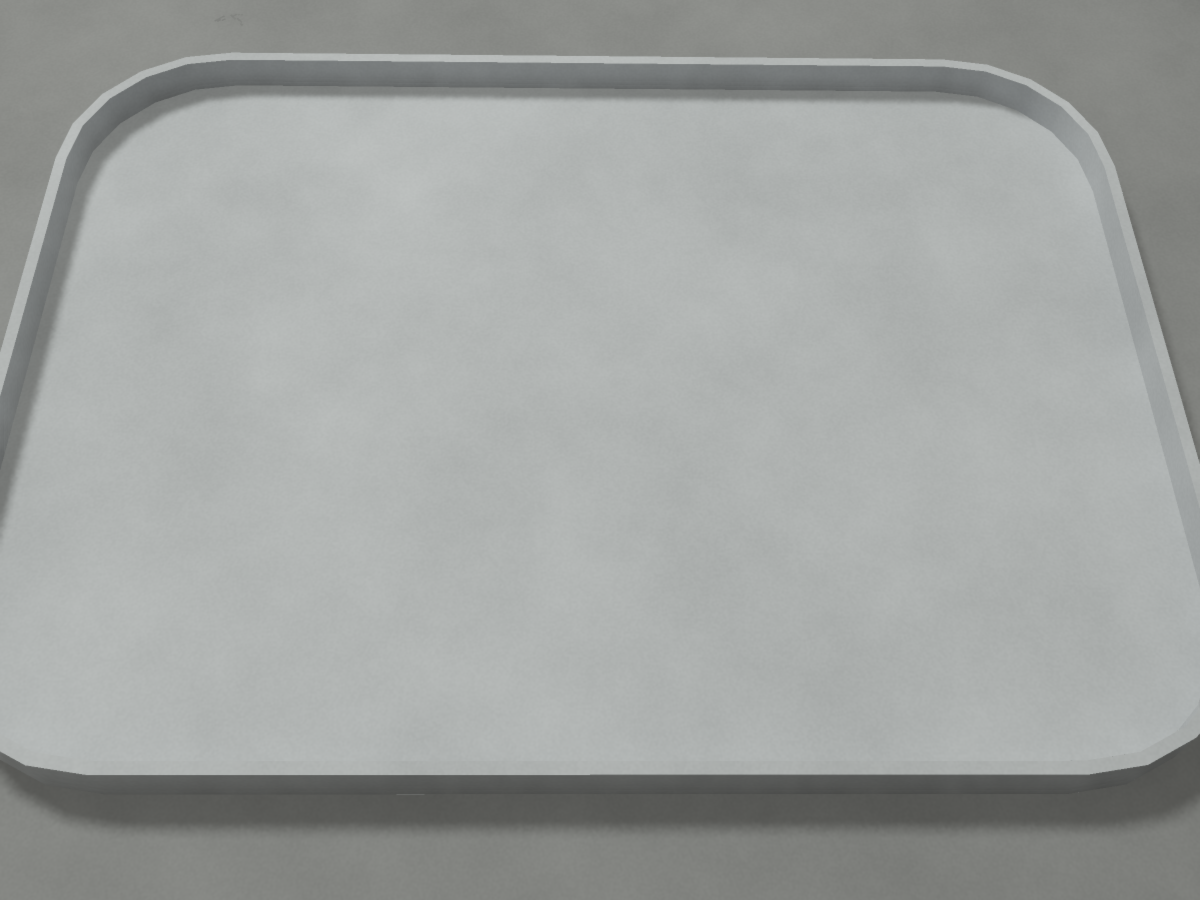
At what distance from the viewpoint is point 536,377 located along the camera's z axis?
339mm

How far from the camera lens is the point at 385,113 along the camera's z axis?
38.8cm

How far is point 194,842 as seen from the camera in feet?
0.916

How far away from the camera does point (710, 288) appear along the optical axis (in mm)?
356

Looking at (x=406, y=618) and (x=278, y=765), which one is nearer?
(x=278, y=765)

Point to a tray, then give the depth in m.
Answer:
(590, 436), 0.330 m

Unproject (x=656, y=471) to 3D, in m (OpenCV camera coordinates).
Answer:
(0.014, 0.005, 0.325)

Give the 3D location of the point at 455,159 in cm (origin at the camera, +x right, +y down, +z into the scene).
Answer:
(-4.1, -8.2, 37.9)

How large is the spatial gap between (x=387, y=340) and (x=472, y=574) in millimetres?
71

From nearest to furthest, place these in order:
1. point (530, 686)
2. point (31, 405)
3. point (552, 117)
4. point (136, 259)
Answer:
point (530, 686)
point (31, 405)
point (136, 259)
point (552, 117)

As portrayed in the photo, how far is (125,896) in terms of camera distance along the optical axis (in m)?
0.273

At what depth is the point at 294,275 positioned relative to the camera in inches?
14.00

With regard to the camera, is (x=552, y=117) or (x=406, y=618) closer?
(x=406, y=618)

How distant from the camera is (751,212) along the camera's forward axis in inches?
14.57

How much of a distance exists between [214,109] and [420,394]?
119mm

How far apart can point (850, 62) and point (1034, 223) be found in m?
0.071

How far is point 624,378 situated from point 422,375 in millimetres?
51

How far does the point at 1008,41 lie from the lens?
413mm
